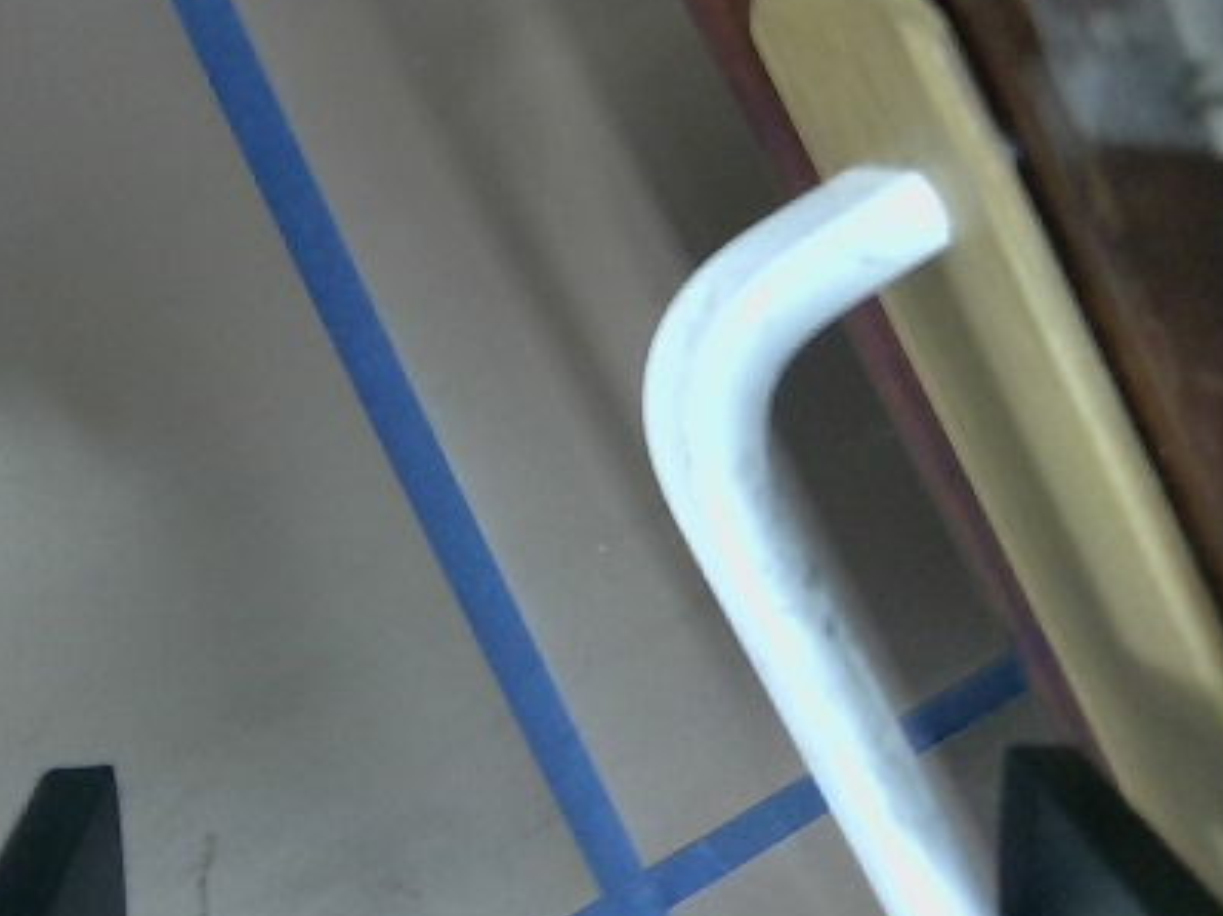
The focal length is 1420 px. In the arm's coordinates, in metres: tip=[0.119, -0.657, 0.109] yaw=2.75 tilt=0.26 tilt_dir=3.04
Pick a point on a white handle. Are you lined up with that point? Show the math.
White handle: at (778, 521)
Going straight down, the gripper lands at: (359, 565)
Gap right in the picture ≈ 0.012 m
Gap up in the picture ≈ 0.035 m
Picture right, in the arm's axes = (cos(yaw), sin(yaw)) = (cos(2.75), sin(2.75)) = (-0.924, 0.382)
Picture up, in the arm's axes = (-sin(yaw), cos(yaw)) = (-0.382, -0.924)
Move = gap right × picture right + gap up × picture up = 0.012 × (-0.924, 0.382) + 0.035 × (-0.382, -0.924) = (-0.024, -0.028) m
Target = tip + move = (0.119, -0.657) + (-0.024, -0.028) = (0.095, -0.685) m
Distance to move = √((-0.024)² + (-0.028)²) = 0.037 m
Lined up (within 0.02 m)? 0.037 ≥ 0.02, so no
